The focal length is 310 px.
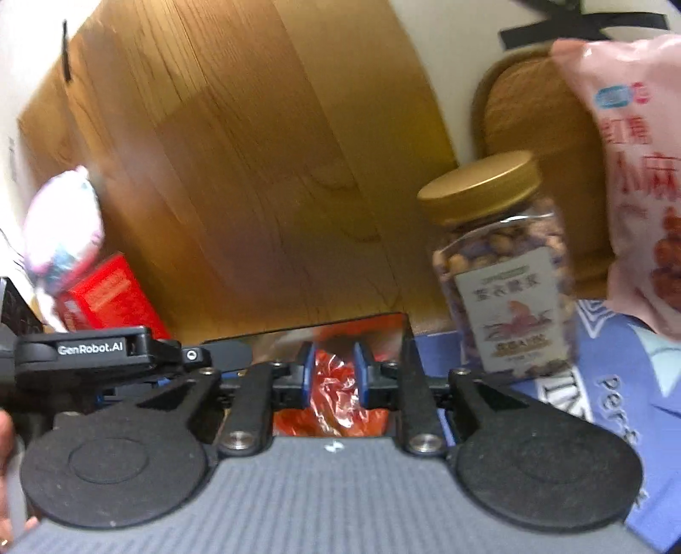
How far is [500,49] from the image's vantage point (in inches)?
7.18

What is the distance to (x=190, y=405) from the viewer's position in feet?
0.22

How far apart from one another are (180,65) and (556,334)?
395mm

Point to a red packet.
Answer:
(335, 384)

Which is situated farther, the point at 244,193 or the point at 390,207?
the point at 244,193

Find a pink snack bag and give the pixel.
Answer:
(638, 170)

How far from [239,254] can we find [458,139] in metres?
0.25

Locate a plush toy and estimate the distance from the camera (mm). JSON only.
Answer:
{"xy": [64, 226], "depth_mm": 284}

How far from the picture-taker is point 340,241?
0.31 m

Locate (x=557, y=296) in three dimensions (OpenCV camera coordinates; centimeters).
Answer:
(14.4, 1.5, 16.5)

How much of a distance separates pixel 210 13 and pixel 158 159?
17.2cm

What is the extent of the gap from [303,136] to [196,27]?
0.528 feet

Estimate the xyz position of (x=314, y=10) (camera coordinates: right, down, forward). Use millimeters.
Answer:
(-14, -212, 191)

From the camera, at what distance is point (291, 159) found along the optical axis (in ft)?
0.89

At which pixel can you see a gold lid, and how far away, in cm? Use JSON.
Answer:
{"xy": [484, 189], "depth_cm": 15.8}

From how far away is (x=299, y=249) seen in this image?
0.32m

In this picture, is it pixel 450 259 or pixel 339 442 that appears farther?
pixel 450 259

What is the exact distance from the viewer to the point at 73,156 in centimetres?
33.7

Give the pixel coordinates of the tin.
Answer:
(400, 328)

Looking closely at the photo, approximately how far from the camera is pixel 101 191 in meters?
0.36

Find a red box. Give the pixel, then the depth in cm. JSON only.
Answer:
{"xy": [107, 298], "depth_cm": 33.1}

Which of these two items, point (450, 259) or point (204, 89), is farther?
point (204, 89)

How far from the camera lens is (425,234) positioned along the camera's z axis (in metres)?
0.28
